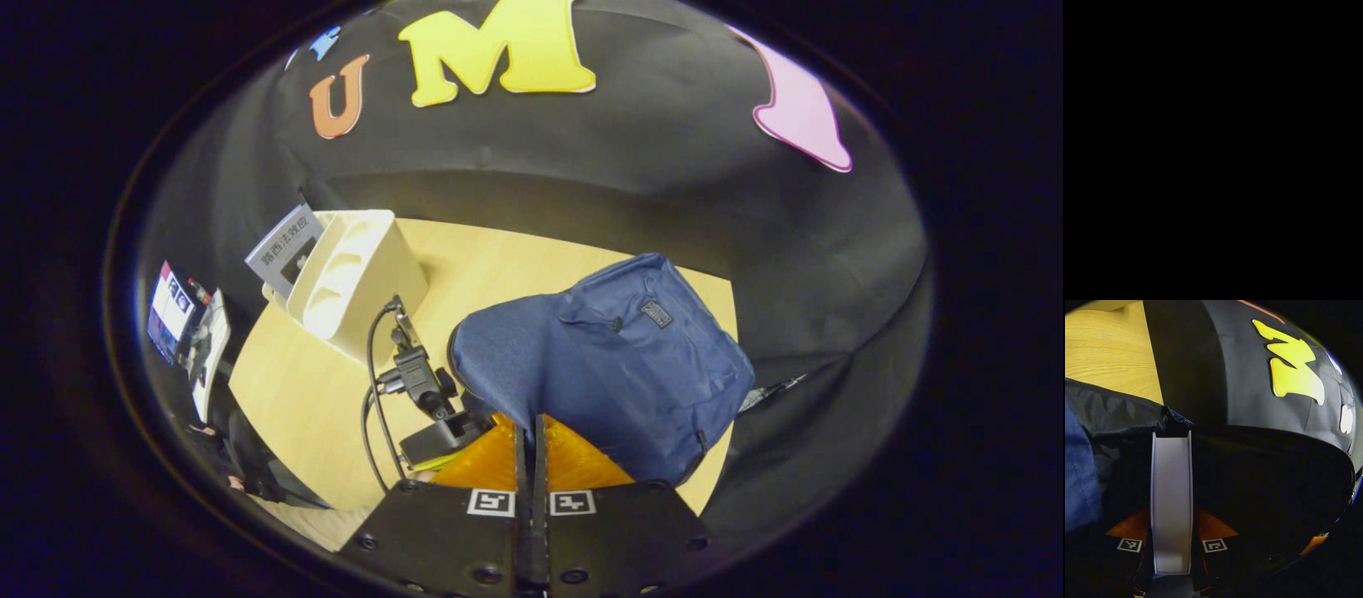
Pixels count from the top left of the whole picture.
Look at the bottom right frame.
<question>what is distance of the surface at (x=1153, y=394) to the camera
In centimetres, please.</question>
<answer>I'd estimate 25.7 centimetres.</answer>
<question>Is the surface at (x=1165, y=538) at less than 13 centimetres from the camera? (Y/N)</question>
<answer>Y</answer>
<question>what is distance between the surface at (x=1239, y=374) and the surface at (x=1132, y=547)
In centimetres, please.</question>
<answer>40.6 centimetres or so.</answer>
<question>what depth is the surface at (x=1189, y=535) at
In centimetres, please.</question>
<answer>That's 9.1 centimetres.</answer>
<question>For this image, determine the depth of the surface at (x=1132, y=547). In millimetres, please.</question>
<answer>48 millimetres from the camera.</answer>
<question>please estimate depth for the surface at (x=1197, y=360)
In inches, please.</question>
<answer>It's roughly 10.2 inches from the lens.</answer>
